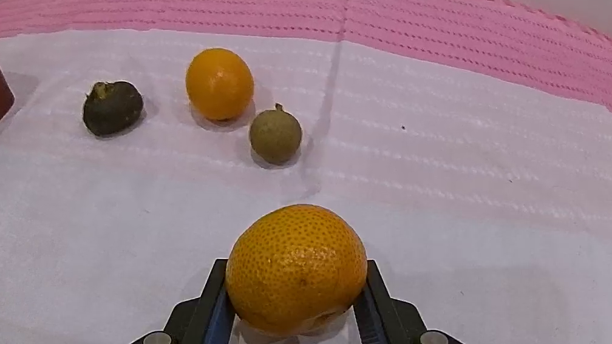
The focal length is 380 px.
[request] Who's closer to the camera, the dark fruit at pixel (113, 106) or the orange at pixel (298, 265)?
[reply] the orange
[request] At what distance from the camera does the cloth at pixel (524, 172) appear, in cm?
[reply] 18.2cm
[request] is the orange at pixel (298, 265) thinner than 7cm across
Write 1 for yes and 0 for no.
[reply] 1
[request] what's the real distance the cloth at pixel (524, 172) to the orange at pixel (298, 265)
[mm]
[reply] 158mm
